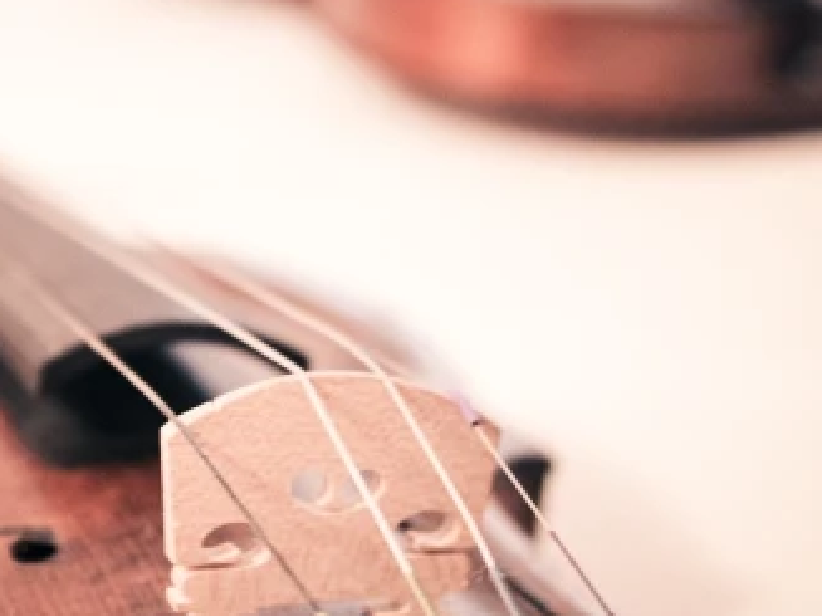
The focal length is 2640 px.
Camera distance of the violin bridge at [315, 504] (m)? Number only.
0.308
